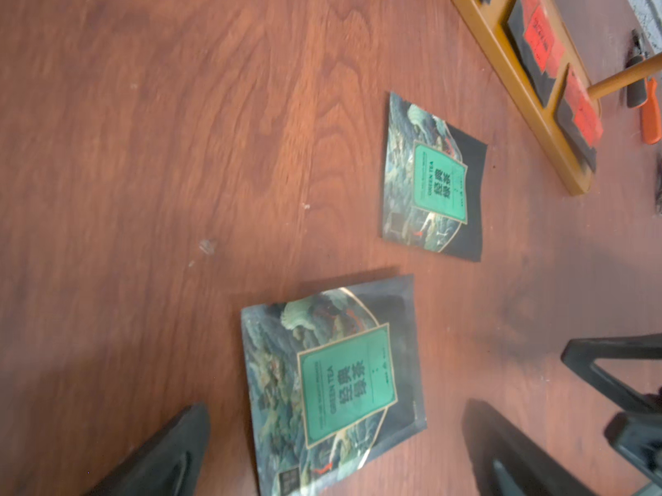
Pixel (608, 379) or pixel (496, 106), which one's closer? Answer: I'd say pixel (608, 379).
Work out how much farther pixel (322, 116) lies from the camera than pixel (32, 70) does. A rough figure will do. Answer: Roughly 5 cm farther from the camera.
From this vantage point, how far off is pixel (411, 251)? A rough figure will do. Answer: It's 16 cm away.
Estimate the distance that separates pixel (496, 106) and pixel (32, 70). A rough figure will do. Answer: Approximately 27 cm.
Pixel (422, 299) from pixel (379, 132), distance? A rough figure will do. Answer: I get 9 cm.
